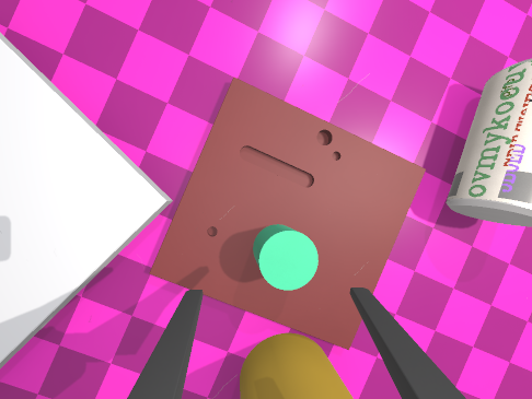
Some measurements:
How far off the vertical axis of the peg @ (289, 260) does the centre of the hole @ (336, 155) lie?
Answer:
~97 millimetres
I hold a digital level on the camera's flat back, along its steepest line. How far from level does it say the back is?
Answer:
~9°
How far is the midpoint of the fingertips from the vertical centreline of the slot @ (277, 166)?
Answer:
~71 millimetres
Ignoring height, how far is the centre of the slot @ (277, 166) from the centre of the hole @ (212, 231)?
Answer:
~79 millimetres
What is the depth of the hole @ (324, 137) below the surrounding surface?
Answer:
~8 millimetres
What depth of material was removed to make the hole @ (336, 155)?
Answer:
~4 millimetres
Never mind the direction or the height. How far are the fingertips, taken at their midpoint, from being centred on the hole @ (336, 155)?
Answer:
~108 millimetres
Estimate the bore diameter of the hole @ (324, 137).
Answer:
~14 millimetres
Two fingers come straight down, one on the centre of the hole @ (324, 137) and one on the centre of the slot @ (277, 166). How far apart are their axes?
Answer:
~49 millimetres
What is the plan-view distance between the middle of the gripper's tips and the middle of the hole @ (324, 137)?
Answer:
~113 millimetres
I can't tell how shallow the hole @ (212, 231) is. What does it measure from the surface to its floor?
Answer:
~6 millimetres
